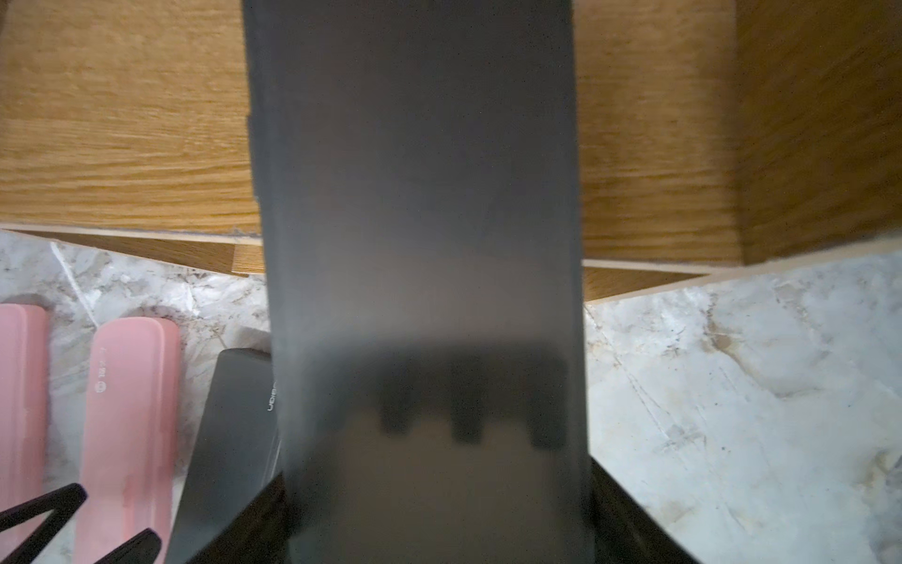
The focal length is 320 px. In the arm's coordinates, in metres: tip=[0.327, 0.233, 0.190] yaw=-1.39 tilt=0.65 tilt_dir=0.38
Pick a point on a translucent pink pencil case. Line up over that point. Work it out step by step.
Translucent pink pencil case: at (136, 353)
Where the gripper would land: (448, 456)
Gap right in the image ≈ -0.306 m
Gap up in the image ≈ 0.019 m
Image right, in the arm's axes = (cos(yaw), sin(yaw)) = (cos(-1.39), sin(-1.39)) = (0.180, -0.984)
Image up, in the arm's axes = (-sin(yaw), cos(yaw)) = (0.984, 0.180)
Move = gap right × image right + gap up × image up = -0.306 × (0.180, -0.984) + 0.019 × (0.984, 0.180) = (-0.036, 0.305) m
Target = tip + move = (0.327, 0.233) + (-0.036, 0.305) = (0.291, 0.538) m
Length of the move = √((-0.036)² + 0.305²) = 0.307 m
Lined up to begin with (within 0.02 m)? 0.307 ≥ 0.02, so no
